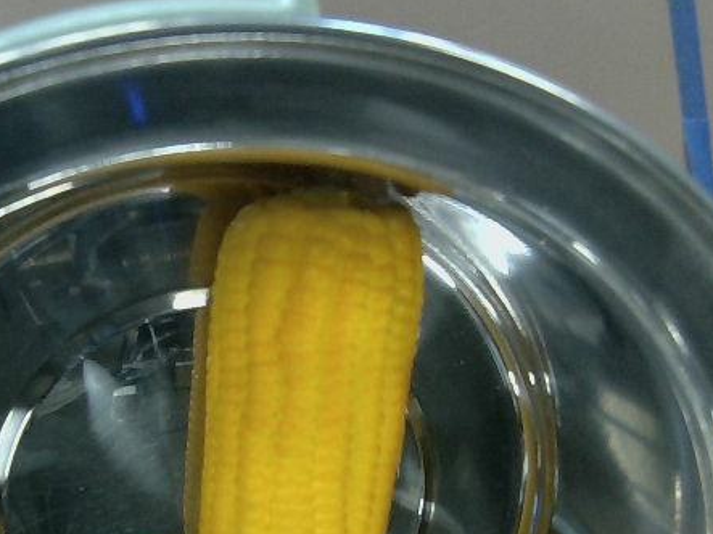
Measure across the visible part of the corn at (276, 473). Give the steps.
Real span ≈ 4.1 cm
Endpoints: (203, 465), (392, 488)
Span in the image = √((392 - 203)² + (488 - 465)²) = 190 px
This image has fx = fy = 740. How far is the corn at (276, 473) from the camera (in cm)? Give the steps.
Distance from the camera = focal length × real span / span in the image = 740 × 4.1 / 190 = 16.0 cm
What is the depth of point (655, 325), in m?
0.146
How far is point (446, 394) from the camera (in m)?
0.237
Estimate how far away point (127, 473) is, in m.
0.243
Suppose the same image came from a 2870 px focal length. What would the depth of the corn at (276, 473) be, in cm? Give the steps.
Distance from the camera = focal length × real span / span in the image = 2870 × 4.1 / 190 = 61.9 cm
